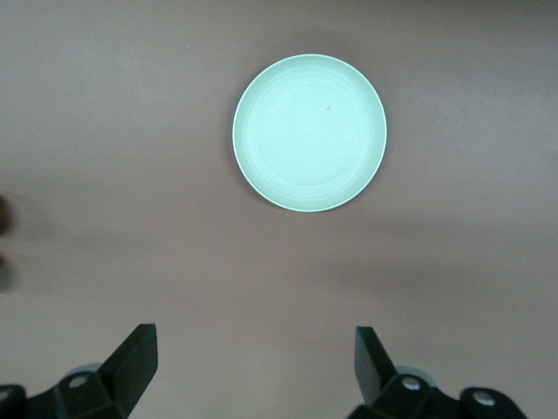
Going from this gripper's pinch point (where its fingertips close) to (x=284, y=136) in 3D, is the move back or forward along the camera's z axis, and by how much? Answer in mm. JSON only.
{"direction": "forward", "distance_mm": 348}

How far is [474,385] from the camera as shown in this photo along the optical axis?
1.999 ft

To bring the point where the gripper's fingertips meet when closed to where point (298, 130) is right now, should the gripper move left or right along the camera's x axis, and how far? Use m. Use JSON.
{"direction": "right", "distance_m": 0.037}

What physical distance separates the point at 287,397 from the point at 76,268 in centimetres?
43.8

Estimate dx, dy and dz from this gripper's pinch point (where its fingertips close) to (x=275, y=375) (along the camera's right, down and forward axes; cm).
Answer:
(0.0, 23.9, 44.4)

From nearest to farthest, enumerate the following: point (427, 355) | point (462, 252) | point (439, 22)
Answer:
point (439, 22) < point (462, 252) < point (427, 355)

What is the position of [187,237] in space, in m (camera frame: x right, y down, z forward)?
(-0.154, 0.044, 0.553)

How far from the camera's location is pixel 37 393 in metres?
0.62

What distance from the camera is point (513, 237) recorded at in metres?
0.55

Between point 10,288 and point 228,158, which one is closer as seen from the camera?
point 228,158

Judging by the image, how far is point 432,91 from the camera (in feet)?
1.65

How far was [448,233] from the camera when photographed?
21.62 inches

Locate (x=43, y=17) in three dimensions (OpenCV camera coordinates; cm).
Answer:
(-34.3, -28.0, 48.3)

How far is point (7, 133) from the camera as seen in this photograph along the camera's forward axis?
51.9 cm

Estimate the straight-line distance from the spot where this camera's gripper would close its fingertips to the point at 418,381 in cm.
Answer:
8.1

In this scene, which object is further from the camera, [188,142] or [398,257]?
[398,257]

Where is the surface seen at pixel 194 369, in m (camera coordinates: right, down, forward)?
(-0.156, 0.287, 0.607)

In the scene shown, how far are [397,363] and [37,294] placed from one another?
641 millimetres

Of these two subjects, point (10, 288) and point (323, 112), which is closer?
point (323, 112)

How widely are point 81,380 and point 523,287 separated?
0.67 meters

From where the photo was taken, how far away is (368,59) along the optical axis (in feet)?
1.62

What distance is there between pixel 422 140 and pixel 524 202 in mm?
200

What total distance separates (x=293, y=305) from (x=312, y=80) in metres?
0.36

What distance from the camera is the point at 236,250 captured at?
21.96 inches

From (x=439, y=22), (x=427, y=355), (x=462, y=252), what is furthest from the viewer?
(x=427, y=355)

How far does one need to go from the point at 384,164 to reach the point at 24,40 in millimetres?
566

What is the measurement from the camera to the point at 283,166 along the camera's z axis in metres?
0.52
